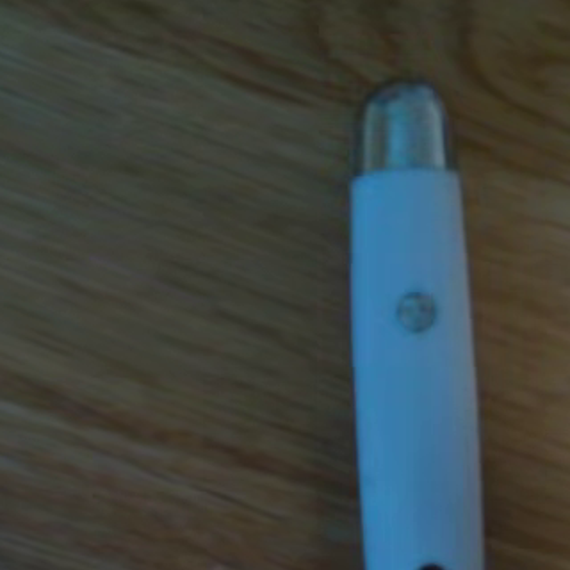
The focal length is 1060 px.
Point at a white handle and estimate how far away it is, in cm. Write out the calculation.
Pixel: (417, 481)
Endpoints: (354, 427), (477, 421)
Size in the image = √((477 - 354)² + (427 - 421)²) = 123 px
Actual size ≈ 1.6 cm
Depth = focal length × actual size / size in the image = 1060 × 1.6 / 123 = 13.8 cm
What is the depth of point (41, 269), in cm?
15.9
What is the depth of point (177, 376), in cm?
15.6
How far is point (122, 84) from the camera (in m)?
0.16
